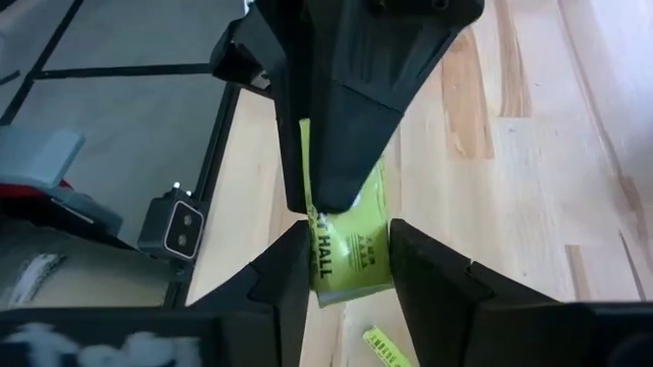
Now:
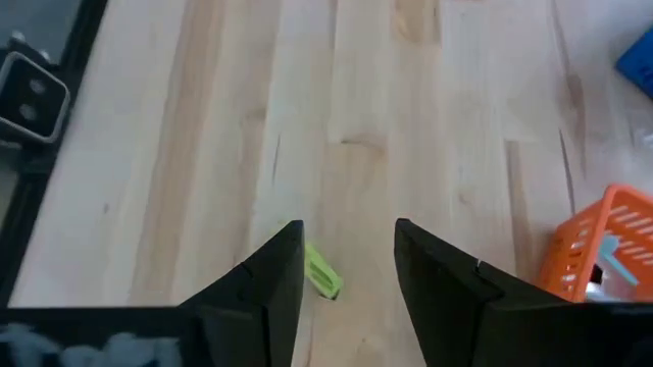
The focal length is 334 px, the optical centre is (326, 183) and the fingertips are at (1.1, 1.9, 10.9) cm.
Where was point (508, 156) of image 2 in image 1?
[570, 261]
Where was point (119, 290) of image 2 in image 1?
out of view
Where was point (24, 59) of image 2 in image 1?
[182, 203]
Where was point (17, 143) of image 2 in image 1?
[168, 260]
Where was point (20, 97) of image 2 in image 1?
[178, 230]
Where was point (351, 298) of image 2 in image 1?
out of view
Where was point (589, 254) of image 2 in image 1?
out of view
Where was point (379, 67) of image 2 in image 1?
[440, 182]
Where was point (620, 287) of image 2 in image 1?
out of view
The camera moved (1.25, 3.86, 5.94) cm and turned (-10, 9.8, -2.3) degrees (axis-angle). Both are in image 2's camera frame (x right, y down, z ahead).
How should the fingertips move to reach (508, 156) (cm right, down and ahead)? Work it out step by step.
Same point in image 1: (570, 261)
Lens distortion: small
Without the rotation = (570, 261) rotated by (10, -9.8, 2.3) degrees = (485, 204)
Parallax in y = 204 - 156 = 48 px
Pixels from centre = 204 - 183 = 21 px
Depth = (focal length · move down - pixels from centre · move ahead) / parallax = (334 · 3.86 - 21 · 5.94) / 48 = (1289.24 - 124.74) / 48 = 1164.5 / 48 = 24.3 cm
Right of the camera ≈ 13.5 cm
Down from the camera ≈ -1.9 cm
From the fingertips = (right, down, depth) - fingertips = (13.5, -1.9, 24.3) - (1.1, 1.9, 10.9) = (12.4, -3.8, 13.4) cm
Is that point where the fingertips would close? no
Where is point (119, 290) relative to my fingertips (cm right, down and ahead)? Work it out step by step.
Same point in image 1: out of view, so can't triangulate
Estimated depth ≈ 20.7 cm
Right of the camera ≈ -13.0 cm
Down from the camera ≈ 6.7 cm
From the fingertips = (right, down, depth) - fingertips = (-13.0, 6.7, 20.7) - (1.1, 1.9, 10.9) = (-14.1, 4.8, 9.8) cm
Is that point where the fingertips would close? no
